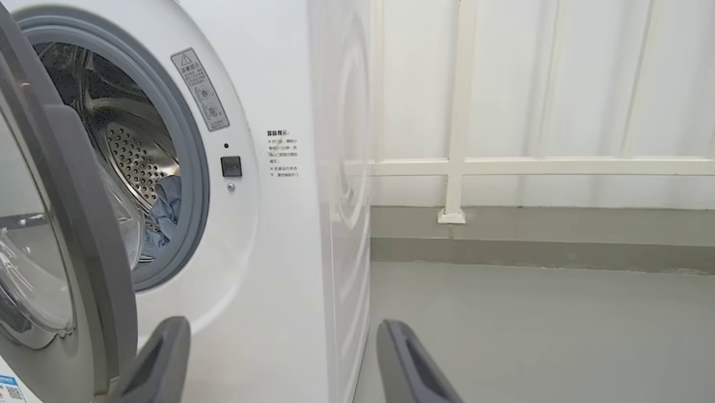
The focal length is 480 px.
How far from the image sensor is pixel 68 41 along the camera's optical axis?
1.466ft

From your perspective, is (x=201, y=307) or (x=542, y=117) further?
(x=542, y=117)

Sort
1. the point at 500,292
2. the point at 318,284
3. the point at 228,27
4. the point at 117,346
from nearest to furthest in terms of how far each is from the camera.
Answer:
the point at 117,346, the point at 228,27, the point at 318,284, the point at 500,292

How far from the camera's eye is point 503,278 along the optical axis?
3.865 feet

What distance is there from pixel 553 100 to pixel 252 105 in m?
0.991

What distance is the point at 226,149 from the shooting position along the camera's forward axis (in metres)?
0.475

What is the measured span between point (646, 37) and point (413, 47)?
499mm

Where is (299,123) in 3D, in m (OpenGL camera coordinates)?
(-0.054, 0.071, -0.442)

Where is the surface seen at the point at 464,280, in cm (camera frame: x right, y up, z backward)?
(24.9, -19.0, -117.0)

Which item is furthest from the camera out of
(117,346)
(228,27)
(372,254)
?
(372,254)

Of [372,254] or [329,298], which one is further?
[372,254]

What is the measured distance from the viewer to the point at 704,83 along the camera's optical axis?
1213 mm

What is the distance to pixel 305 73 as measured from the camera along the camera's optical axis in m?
0.428

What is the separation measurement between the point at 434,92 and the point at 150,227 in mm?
818

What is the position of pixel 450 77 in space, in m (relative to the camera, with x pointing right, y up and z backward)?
(0.213, 0.291, -1.223)

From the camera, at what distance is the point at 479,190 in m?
1.395

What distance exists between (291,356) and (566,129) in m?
0.996

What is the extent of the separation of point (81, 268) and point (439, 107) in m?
1.074

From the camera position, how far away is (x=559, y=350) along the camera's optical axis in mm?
915

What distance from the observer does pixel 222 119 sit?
464 millimetres

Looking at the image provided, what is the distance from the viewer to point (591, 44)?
120.7cm

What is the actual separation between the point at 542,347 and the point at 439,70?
67.1cm

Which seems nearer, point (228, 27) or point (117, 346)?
point (117, 346)
